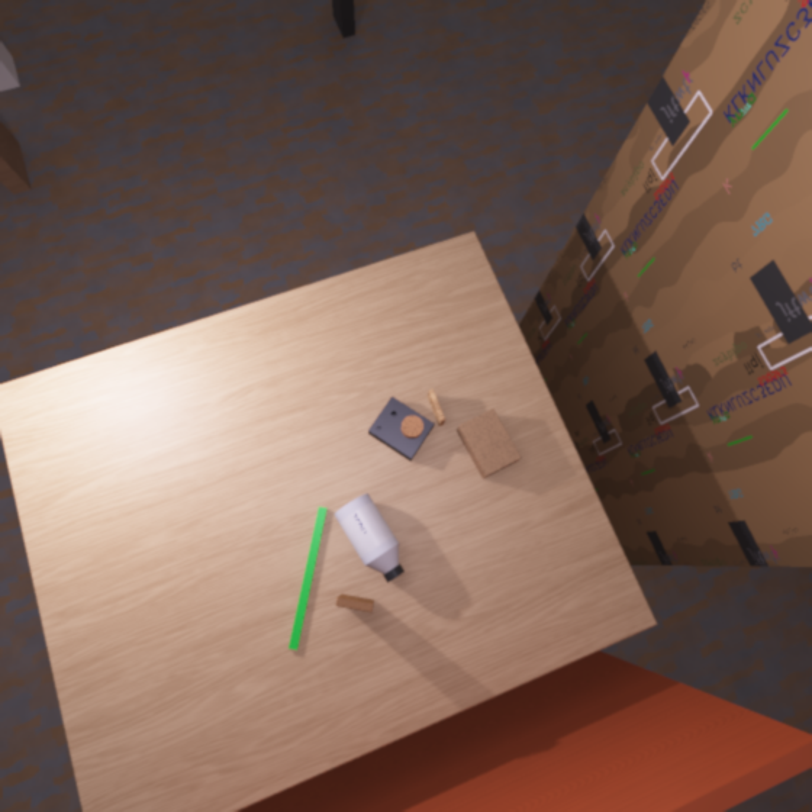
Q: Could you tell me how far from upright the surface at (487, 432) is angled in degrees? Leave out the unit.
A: 90
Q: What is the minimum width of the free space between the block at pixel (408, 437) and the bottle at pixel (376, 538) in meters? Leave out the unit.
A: 0.081
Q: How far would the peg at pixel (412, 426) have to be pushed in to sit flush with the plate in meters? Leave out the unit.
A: 0.016
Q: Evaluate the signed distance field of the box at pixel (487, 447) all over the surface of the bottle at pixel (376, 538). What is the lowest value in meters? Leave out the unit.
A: 0.165
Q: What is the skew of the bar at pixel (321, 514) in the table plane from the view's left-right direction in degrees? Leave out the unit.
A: 80
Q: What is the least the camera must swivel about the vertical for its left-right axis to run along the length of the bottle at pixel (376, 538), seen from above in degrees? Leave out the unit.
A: 57
